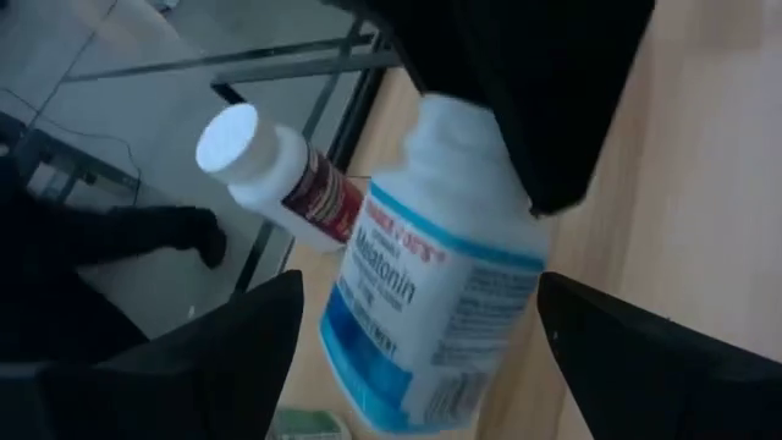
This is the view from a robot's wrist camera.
- Suppose we store range-from-camera for the blue-labelled bottle at (420, 304) and the red-labelled bottle at (281, 177). Which gets the minimum of the two ranges, the blue-labelled bottle at (420, 304) or the red-labelled bottle at (281, 177)?
A. the blue-labelled bottle
B. the red-labelled bottle
- A
- With y measured upward from the image's bottom edge, which of the blue-labelled bottle at (420, 304) or the red-labelled bottle at (281, 177) comes first when sorting by y descending?
A. the red-labelled bottle
B. the blue-labelled bottle
- A
- Looking from the camera, should the label 'the blue-labelled bottle at (420, 304) is on the left of the red-labelled bottle at (281, 177)' be rejected?
A. yes
B. no
- A
- If the photo is cropped starting at the lower edge, would the red-labelled bottle at (281, 177) be removed before the blue-labelled bottle at (420, 304)?
A. yes
B. no
- B
- Suppose a caption reads 'the red-labelled bottle at (281, 177) appears on the right side of the blue-labelled bottle at (420, 304)'. Is the caption correct?
A. yes
B. no
- B
- If the red-labelled bottle at (281, 177) and the blue-labelled bottle at (420, 304) were lined up directly in front of the lens without changing how far each is from it, which would be at least partly hidden, the blue-labelled bottle at (420, 304) or the red-labelled bottle at (281, 177)?
A. the blue-labelled bottle
B. the red-labelled bottle
- B
